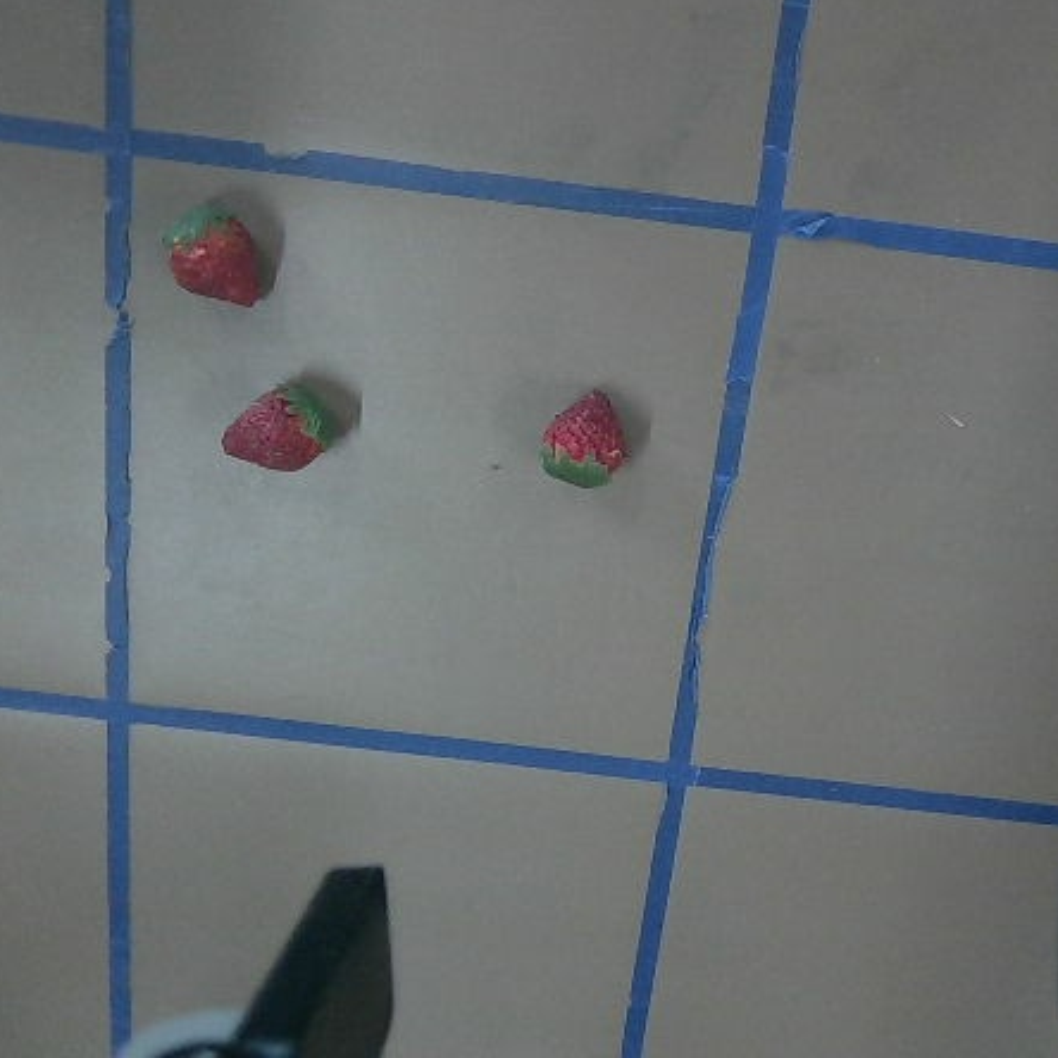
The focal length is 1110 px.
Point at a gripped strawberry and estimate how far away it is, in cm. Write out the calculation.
Location: (580, 444)
Opposite edges: (555, 476), (616, 415)
Size in pixels = √((616 - 555)² + (476 - 415)²) = 86 px
Real size ≈ 3.3 cm
Distance from the camera = focal length × real size / size in pixels = 1110 × 3.3 / 86 = 42.6 cm
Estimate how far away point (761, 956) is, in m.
0.504
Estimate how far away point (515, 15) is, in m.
0.394
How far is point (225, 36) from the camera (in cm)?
39.7
